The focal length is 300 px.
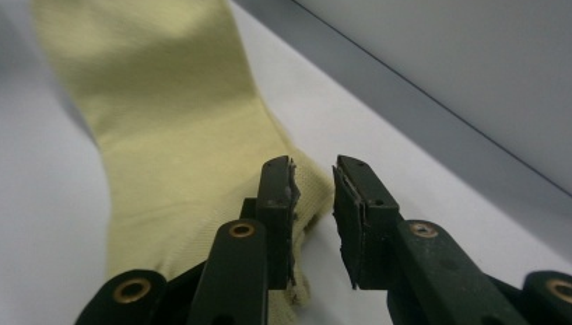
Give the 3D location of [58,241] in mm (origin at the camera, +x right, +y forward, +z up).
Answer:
(-95, 126, -33)

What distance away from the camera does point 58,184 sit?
138 mm

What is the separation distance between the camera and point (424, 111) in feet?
0.51

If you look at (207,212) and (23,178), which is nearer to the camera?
(207,212)

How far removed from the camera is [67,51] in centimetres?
13.0

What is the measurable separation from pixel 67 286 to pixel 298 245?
0.09m

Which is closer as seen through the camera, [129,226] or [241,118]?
[129,226]

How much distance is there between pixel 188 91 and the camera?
0.14 m

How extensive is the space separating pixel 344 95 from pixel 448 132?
5.5cm

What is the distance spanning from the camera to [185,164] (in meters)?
0.13

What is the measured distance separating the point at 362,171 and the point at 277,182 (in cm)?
2.5

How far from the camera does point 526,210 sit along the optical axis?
5.14 inches

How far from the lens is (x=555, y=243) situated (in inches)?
4.88

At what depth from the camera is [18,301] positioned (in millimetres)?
115

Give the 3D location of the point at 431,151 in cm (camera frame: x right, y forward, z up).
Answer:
(7.0, 14.5, 0.5)

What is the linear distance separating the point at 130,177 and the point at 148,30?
65 millimetres

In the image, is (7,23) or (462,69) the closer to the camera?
(462,69)

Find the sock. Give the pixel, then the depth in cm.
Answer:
[172,122], 14.3 cm
